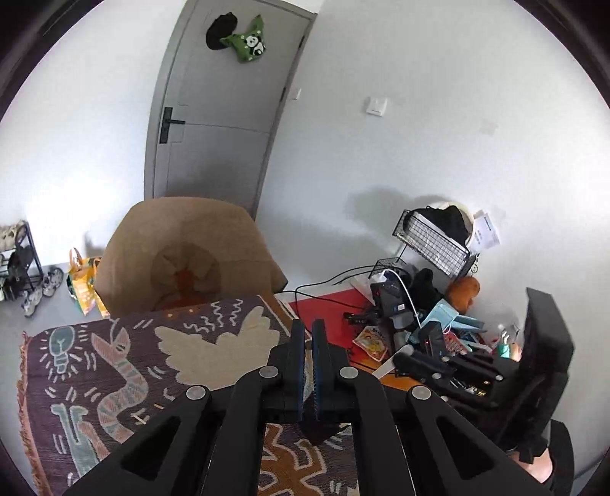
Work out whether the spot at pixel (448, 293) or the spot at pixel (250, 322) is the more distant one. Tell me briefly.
the spot at pixel (448, 293)

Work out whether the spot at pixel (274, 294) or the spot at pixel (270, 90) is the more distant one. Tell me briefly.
the spot at pixel (270, 90)

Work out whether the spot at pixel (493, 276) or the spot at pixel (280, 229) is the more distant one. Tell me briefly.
the spot at pixel (280, 229)

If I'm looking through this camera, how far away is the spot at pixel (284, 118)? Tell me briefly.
Roughly 136.1 centimetres from the viewpoint.

